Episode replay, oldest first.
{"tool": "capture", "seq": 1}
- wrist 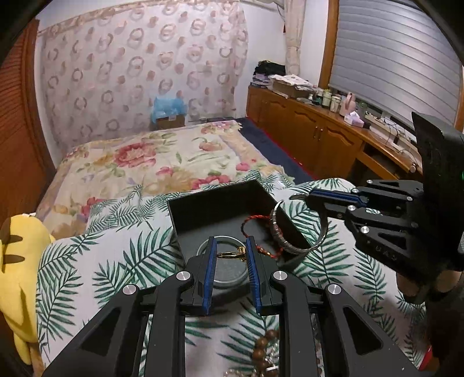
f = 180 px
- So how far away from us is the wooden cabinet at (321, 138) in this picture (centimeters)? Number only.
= 126.0
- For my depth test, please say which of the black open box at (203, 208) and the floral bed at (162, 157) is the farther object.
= floral bed
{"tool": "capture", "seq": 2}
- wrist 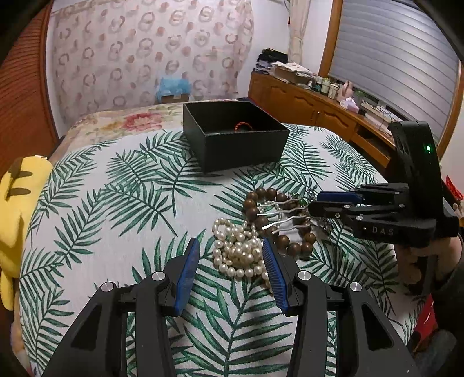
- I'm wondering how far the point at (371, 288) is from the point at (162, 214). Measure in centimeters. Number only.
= 25.3
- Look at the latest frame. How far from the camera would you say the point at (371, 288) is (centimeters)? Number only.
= 13.8
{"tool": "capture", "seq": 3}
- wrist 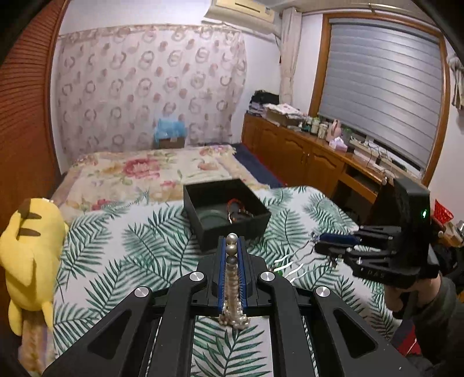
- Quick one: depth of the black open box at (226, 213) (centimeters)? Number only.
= 37.4
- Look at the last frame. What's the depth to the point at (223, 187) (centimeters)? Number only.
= 38.5
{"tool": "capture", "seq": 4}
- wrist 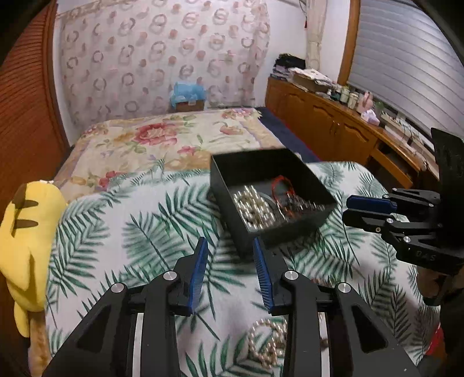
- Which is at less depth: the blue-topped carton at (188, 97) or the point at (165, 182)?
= point at (165, 182)
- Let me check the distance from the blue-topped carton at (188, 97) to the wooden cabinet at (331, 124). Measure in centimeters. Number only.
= 141.8
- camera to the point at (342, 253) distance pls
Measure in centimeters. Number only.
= 20.7
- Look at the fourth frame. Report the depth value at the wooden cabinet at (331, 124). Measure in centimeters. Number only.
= 124.1
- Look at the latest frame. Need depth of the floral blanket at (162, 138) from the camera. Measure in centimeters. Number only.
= 90.7
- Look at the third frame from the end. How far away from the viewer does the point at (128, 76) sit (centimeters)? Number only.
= 132.0
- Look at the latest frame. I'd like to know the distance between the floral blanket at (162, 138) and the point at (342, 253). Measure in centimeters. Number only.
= 97.2
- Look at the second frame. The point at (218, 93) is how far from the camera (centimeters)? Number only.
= 190.9
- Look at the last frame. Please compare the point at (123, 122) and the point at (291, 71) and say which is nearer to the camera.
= point at (123, 122)
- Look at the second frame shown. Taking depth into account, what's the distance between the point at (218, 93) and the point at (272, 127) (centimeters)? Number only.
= 202.1
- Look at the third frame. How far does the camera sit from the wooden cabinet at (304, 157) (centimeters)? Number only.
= 150.3
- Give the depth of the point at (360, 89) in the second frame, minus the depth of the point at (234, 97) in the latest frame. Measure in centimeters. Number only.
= -70.3
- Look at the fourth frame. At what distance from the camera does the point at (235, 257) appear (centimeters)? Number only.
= 19.6
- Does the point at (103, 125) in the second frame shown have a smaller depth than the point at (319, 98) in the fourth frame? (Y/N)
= Y
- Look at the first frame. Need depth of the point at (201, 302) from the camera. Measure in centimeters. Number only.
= 6.5
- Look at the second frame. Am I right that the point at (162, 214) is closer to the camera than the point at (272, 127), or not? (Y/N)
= Y
